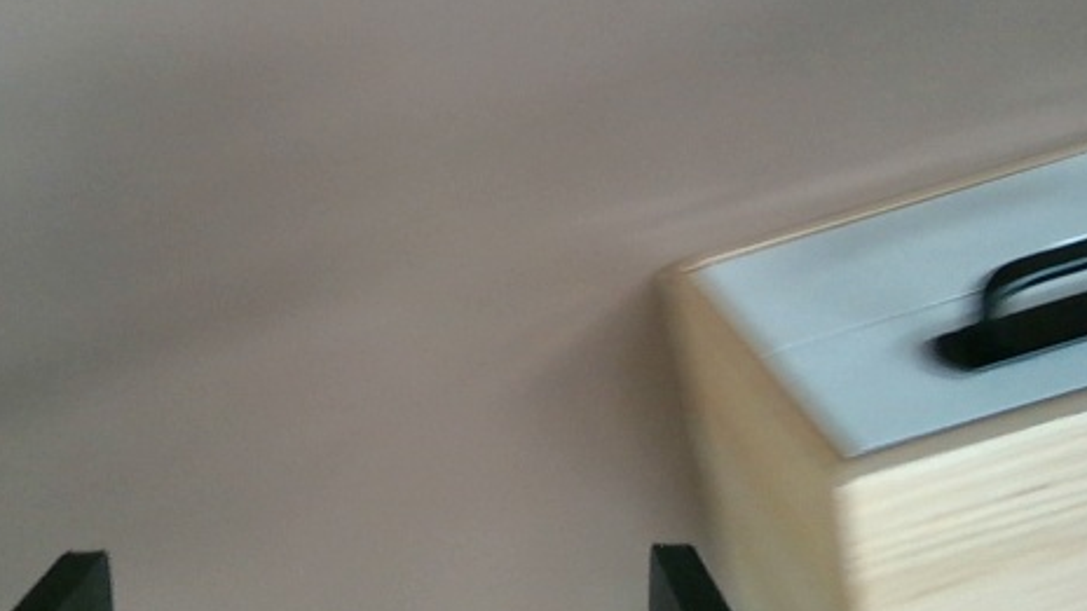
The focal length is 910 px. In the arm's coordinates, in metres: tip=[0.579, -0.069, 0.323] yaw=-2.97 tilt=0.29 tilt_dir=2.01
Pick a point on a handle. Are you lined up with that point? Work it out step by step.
Handle: pixel (1001, 338)
Spot straight below the gripper: (369, 113)
Offset right in the picture: about 0.253 m
Offset up in the picture: about -0.065 m
Picture right, in the arm's axes = (cos(yaw), sin(yaw)) = (cos(-2.97), sin(-2.97)) = (-0.985, -0.171)
Picture up, in the arm's axes = (-sin(yaw), cos(yaw)) = (0.171, -0.985)
Move = offset right * picture right + offset up * picture up = 0.253 * (-0.985, -0.171) + (-0.065) * (0.171, -0.985) = (-0.260, 0.021) m
Goal = tip + move = (0.579, -0.069) + (-0.260, 0.021) = (0.319, -0.048) m
Length of the move = sqrt((-0.260)^2 + 0.021^2) = 0.261 m
Lined up (within 0.02 m)? 0.261 >= 0.02, so no
